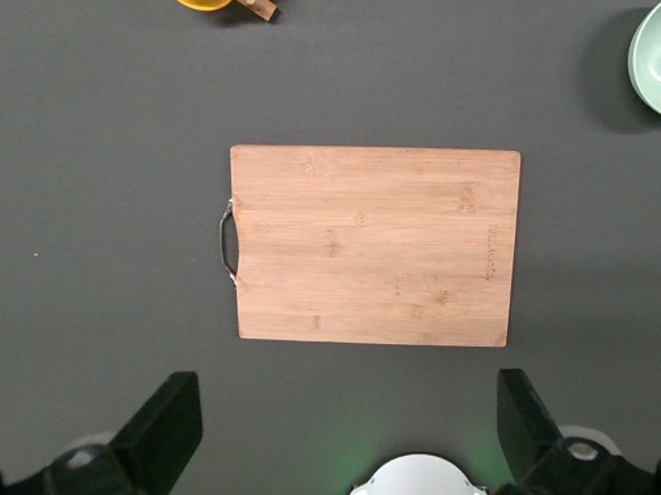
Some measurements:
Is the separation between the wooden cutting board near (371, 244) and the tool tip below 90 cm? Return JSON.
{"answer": true}
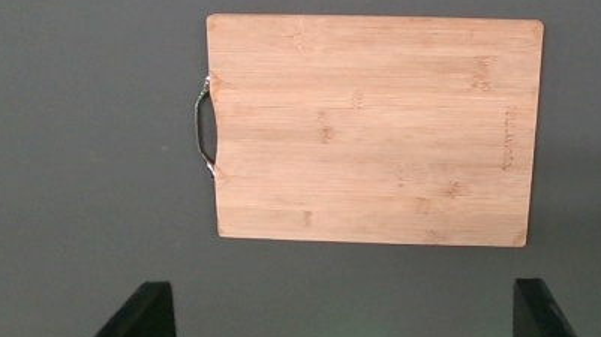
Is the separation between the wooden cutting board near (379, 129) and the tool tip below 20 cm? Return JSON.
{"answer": false}
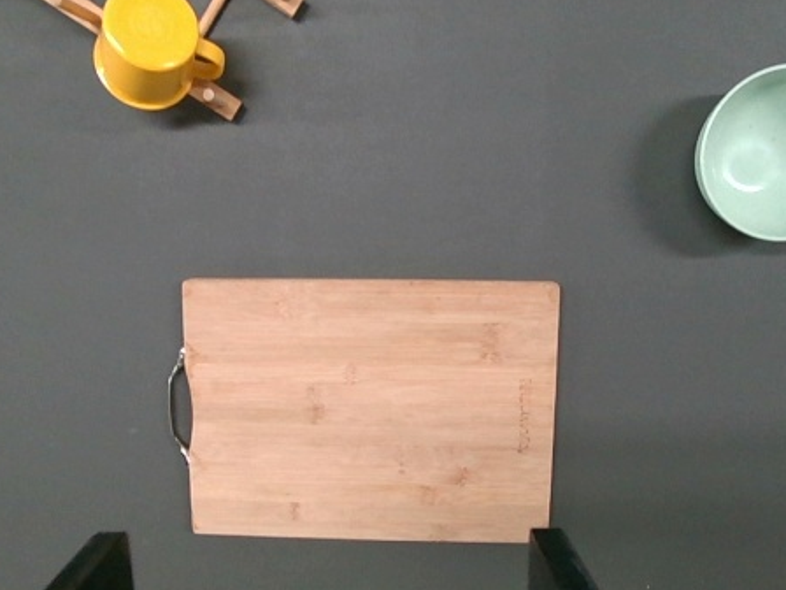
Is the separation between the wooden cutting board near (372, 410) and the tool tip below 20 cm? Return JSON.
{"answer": false}
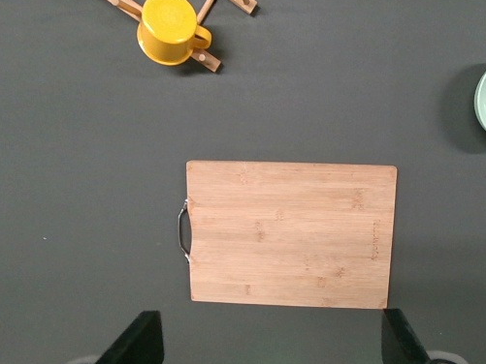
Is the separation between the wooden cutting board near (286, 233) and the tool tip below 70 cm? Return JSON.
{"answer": true}
